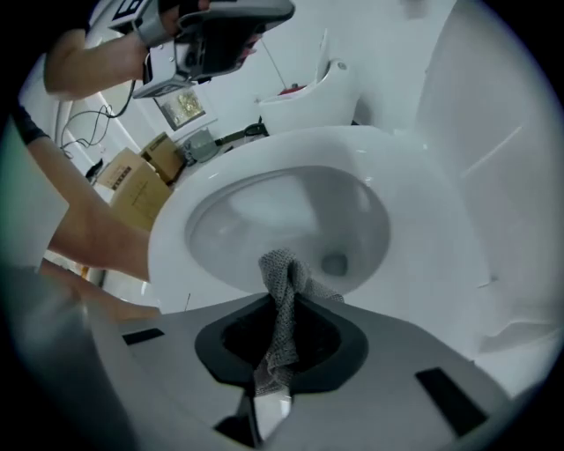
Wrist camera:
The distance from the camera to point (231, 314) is 2.6 inches.
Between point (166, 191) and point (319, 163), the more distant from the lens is point (166, 191).
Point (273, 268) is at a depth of 3.9 inches.
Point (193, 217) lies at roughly 9.5 inches from the camera.
